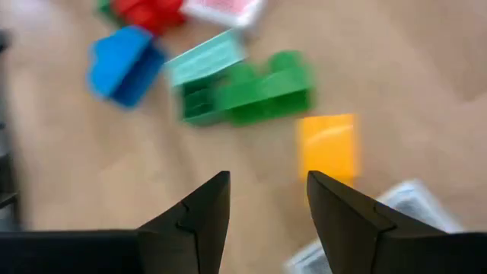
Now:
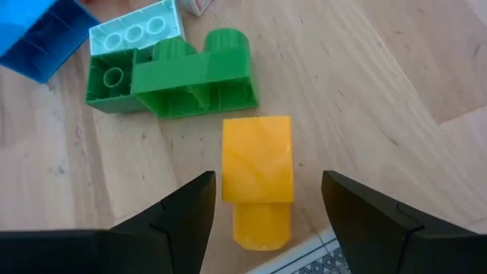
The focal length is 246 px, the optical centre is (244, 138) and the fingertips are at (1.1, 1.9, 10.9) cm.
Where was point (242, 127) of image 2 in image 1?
[312, 125]
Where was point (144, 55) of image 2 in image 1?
[216, 78]
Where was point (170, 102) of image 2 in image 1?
[241, 113]
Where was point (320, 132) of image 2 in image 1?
[369, 121]
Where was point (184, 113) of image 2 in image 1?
[252, 120]
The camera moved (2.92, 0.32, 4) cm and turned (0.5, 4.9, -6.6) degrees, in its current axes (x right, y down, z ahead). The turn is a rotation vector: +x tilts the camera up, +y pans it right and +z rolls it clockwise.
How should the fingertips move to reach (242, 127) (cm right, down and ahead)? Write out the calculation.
Same point in image 1: (312, 125)
Lens distortion: small
Without the rotation = (312, 125) rotated by (-0.5, -4.9, 6.6) degrees = (291, 134)
Disparity in x = 291 - 242 = 49 px
Pixels from centre = 291 - 244 = 47 px
Depth = (focal length × move right - pixels from centre × move ahead) / disparity = (246 × 2.92 - 47 × 4) / 49 = (718.32 - 188) / 49 = 530.32 / 49 = 10.8 cm
Right of the camera = (x - centre x) × depth / focal length = (242 - 244) × 10.8 / 246 = -0.1 cm
Down from the camera = (y - centre y) × depth / focal length = (127 - 138) × 10.8 / 246 = -0.5 cm
Offset = (right, down, depth) - fingertips = (-0.1, -0.5, 10.8) - (1.1, 1.9, 10.9) = (-1.2, -2.4, -0.1) cm
Is that point where the fingertips would close? no
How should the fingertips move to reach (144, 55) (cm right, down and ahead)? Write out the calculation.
Same point in image 1: (216, 78)
Lens distortion: small
Without the rotation = (216, 78) rotated by (-0.5, -4.9, 6.6) degrees = (202, 75)
Disparity in x = 202 - 144 = 58 px
Pixels from centre = 202 - 244 = -42 px
Depth = (focal length × move right - pixels from centre × move ahead) / disparity = (246 × 2.92 - (-42) × 4) / 58 = (718.32 - (-168)) / 58 = 886.32 / 58 = 15.3 cm
Right of the camera = (x - centre x) × depth / focal length = (144 - 244) × 15.3 / 246 = -6.2 cm
Down from the camera = (y - centre y) × depth / focal length = (55 - 138) × 15.3 / 246 = -5.2 cm
Offset = (right, down, depth) - fingertips = (-6.2, -5.2, 15.3) - (1.1, 1.9, 10.9) = (-7.3, -7.1, 4.4) cm
Is that point where the fingertips would close? no
